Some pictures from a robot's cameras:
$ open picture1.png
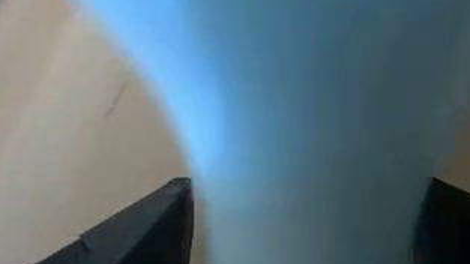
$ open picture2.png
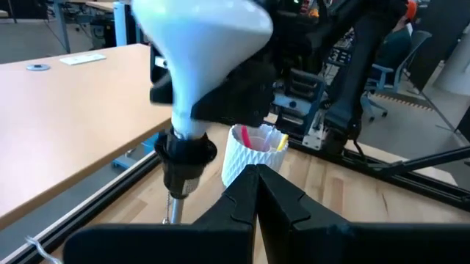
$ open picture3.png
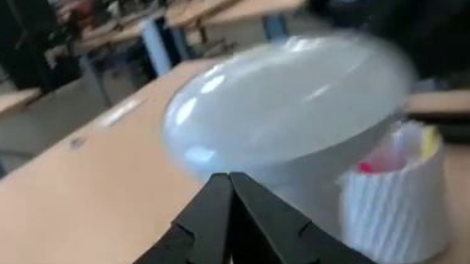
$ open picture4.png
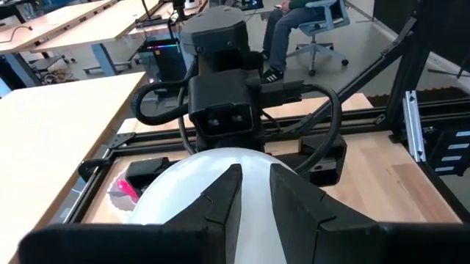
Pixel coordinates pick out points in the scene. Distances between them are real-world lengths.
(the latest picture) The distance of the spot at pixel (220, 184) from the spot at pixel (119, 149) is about 565 millimetres.
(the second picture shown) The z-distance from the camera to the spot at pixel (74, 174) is 491 millimetres.
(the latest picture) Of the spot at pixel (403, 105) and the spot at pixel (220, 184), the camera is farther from the spot at pixel (403, 105).
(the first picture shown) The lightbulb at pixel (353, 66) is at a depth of 116 millimetres.
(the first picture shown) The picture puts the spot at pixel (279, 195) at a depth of 111 millimetres.
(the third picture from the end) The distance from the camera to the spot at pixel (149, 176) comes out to 498 millimetres.
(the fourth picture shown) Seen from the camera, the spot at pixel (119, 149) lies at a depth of 572 millimetres.
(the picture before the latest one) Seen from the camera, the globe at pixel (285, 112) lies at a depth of 138 millimetres.
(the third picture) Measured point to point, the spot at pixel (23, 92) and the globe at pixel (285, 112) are 2431 millimetres apart.
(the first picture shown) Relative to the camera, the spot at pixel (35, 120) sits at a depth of 127 millimetres.
